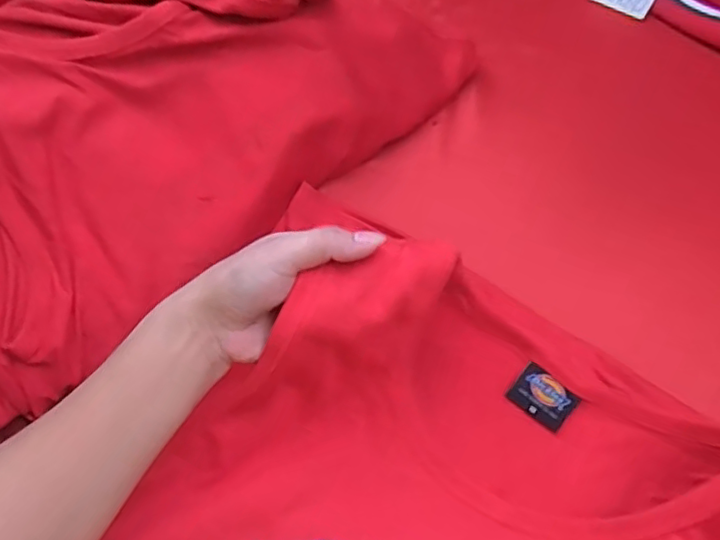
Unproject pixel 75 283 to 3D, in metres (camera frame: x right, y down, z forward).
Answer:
(-0.210, 0.010, 0.415)

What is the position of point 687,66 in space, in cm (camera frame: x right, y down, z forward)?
(28.5, -17.7, 59.8)

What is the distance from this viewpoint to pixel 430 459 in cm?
41.0

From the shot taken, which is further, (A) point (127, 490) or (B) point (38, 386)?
(B) point (38, 386)

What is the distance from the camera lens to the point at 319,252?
32.7 centimetres

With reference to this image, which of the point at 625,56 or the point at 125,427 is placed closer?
the point at 125,427

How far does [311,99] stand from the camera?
47.4 cm

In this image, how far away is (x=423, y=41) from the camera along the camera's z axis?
21.14 inches

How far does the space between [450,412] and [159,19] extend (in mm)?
347

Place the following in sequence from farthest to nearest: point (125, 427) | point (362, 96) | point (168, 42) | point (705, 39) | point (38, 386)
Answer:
point (705, 39)
point (362, 96)
point (168, 42)
point (38, 386)
point (125, 427)

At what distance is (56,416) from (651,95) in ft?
1.833

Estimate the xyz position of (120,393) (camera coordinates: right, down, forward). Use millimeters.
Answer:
(-133, 68, 310)

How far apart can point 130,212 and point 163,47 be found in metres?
0.123

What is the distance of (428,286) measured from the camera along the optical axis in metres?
0.347

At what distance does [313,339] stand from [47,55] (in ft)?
0.977

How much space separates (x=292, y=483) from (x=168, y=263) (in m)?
0.188

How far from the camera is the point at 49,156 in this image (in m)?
0.419

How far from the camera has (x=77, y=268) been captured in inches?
16.43

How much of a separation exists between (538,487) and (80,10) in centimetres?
47.5

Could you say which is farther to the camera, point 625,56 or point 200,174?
point 625,56

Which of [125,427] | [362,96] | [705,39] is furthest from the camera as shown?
[705,39]

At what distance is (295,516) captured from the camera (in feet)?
1.263

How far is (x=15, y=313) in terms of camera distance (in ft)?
1.285
